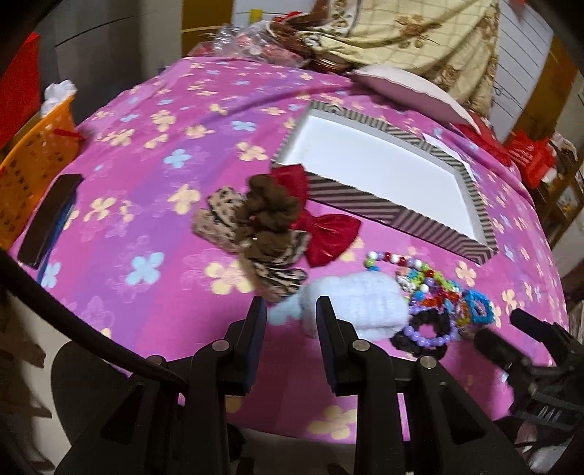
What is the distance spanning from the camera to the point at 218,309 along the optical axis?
0.570 feet

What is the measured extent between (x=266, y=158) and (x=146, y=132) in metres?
0.216

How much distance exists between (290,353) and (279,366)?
0.047 ft

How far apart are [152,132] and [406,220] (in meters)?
0.390

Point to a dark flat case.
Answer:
(47, 219)

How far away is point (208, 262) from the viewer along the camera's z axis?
19.5 cm

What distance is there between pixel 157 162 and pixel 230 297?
0.723 ft

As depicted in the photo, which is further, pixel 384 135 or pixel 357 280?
pixel 384 135

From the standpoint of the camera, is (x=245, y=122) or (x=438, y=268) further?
(x=245, y=122)

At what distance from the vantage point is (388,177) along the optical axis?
30.4cm

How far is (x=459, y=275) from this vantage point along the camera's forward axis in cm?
23.2

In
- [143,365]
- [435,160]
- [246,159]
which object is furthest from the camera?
[435,160]

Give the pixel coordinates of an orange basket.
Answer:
(33, 171)

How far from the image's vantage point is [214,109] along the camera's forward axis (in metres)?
0.324

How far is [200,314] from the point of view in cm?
16.9

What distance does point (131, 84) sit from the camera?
0.824m

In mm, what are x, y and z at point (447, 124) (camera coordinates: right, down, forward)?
(509, -398, 528)

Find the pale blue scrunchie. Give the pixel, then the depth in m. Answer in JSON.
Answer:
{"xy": [365, 303], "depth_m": 0.154}

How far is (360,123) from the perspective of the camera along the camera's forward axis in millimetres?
359

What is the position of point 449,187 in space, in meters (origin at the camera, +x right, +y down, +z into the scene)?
(0.293, -0.107, 0.334)
